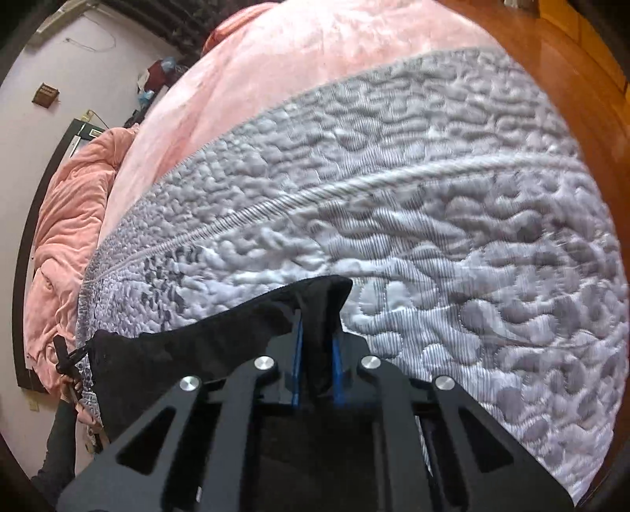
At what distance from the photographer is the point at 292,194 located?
7.34 inches

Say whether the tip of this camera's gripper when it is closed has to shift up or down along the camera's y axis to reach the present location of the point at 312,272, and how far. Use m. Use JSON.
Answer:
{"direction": "up", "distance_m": 0.026}

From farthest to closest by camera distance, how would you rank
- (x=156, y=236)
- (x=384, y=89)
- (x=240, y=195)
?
(x=156, y=236)
(x=240, y=195)
(x=384, y=89)

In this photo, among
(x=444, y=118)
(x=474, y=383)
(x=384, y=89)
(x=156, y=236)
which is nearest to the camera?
(x=474, y=383)

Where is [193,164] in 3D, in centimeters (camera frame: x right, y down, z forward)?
(-17.9, -13.7, 30.2)

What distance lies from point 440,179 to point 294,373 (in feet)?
0.44

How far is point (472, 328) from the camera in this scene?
0.365 feet

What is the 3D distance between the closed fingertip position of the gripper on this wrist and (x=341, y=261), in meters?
0.04

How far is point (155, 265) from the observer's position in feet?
0.95

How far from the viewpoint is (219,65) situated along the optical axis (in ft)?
1.58

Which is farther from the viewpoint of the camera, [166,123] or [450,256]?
[166,123]

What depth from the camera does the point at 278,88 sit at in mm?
254

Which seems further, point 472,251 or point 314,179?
point 314,179

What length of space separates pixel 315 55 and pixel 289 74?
0.151ft

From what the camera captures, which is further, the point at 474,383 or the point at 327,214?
the point at 327,214

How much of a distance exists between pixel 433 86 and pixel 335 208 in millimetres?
141

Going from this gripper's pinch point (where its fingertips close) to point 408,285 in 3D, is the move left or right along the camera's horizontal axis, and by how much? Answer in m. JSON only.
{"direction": "right", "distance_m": 0.052}

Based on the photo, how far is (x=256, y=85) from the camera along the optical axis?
0.29 metres

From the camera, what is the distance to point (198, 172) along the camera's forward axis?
0.28m

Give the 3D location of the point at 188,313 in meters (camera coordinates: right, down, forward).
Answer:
(-0.133, 0.058, 0.223)

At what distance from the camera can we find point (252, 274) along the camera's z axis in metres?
0.19

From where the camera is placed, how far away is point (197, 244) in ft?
0.79

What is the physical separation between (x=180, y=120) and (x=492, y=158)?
625mm

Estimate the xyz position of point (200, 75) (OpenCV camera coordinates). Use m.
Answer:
(-0.381, -0.600, 0.555)

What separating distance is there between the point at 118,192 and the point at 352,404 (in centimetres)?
103.4

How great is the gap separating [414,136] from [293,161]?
103mm

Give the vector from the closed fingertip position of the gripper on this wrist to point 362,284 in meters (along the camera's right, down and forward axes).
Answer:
(0.027, -0.020, 0.016)
